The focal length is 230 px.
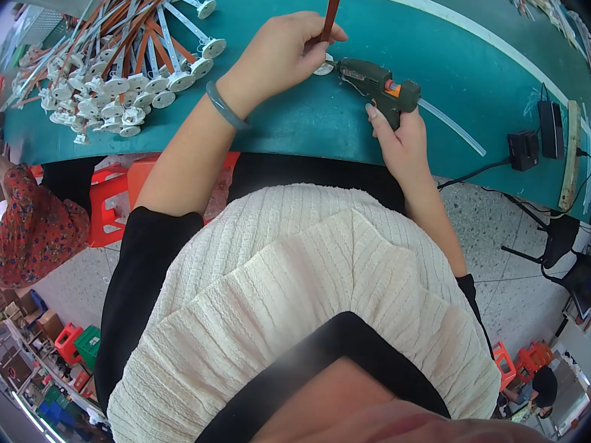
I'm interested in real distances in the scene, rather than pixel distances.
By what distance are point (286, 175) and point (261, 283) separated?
31.2 centimetres

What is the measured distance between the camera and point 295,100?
30.2cm

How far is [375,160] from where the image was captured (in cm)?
32.9

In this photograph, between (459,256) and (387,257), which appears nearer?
(387,257)

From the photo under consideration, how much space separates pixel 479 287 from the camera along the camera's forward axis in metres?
1.11

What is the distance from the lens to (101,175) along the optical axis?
0.95 meters

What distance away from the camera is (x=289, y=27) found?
154mm

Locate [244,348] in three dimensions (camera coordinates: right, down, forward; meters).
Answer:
(-0.033, 0.083, 0.134)

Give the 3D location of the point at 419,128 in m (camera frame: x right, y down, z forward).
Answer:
(0.148, -0.111, 0.234)

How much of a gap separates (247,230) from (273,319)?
0.245 ft

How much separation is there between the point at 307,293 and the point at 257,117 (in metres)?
0.26

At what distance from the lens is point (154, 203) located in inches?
9.06

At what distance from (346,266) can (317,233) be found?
3.8 cm

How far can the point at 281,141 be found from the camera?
32.2 centimetres

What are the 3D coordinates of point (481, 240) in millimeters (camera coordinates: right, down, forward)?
(1105, 116, 1054)

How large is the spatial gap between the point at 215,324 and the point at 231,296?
0.080 feet

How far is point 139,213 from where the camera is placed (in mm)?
229

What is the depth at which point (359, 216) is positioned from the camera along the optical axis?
0.702ft

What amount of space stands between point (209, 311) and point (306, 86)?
12.03 inches
